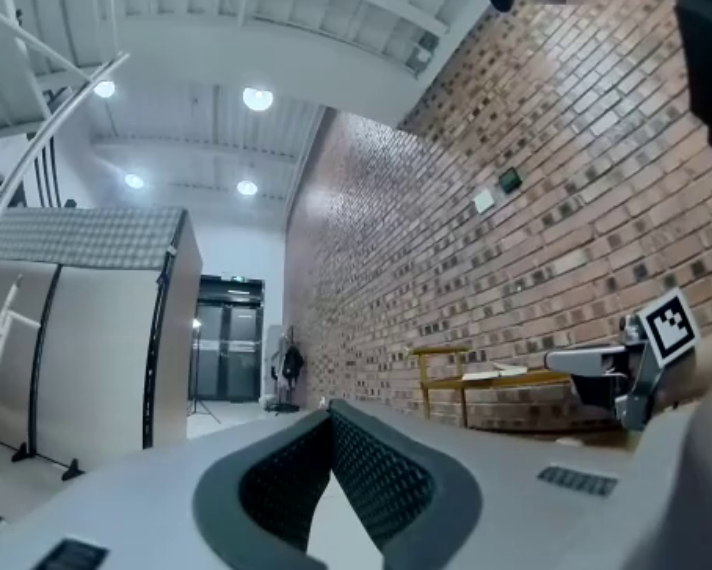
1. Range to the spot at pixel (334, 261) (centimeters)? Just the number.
279.2
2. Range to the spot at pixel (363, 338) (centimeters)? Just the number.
198.7
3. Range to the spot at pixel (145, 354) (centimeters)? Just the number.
98.9
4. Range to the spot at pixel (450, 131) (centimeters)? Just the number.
122.6
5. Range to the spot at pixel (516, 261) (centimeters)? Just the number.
89.0
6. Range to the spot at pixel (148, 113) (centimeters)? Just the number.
343.0
